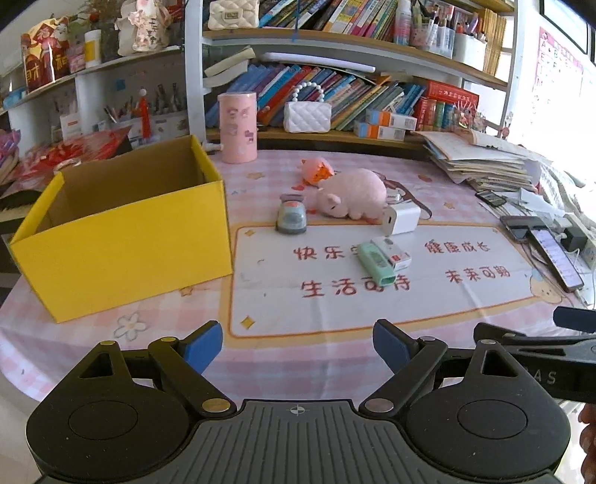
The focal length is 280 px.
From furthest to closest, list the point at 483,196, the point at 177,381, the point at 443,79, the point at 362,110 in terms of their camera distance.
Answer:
the point at 443,79, the point at 362,110, the point at 483,196, the point at 177,381

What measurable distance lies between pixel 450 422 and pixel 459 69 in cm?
91.9

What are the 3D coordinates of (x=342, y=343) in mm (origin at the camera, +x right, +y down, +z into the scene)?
(43, 84, 259)

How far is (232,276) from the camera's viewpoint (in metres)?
0.322

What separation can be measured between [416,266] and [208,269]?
268 mm

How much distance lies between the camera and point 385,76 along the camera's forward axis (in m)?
0.670

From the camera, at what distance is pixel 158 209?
9.10 inches

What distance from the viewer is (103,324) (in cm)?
24.7

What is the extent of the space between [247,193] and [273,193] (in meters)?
0.048

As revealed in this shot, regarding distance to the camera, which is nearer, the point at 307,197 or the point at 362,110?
the point at 307,197

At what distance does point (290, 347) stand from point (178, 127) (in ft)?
2.672

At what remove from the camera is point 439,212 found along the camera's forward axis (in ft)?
1.592

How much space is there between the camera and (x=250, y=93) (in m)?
0.524

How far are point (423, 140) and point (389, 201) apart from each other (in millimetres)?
493

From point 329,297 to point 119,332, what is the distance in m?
0.236

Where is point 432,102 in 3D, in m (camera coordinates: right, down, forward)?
(0.448, -0.520, 0.748)

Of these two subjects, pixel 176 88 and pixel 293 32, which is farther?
pixel 176 88

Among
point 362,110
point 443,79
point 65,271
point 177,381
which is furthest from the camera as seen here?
point 443,79

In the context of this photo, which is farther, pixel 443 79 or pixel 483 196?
pixel 443 79

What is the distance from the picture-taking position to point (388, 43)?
54.2 cm

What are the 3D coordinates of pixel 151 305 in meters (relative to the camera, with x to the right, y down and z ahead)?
(-0.164, 0.054, 0.277)

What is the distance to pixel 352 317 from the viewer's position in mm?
285

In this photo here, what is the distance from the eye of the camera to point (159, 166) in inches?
15.35
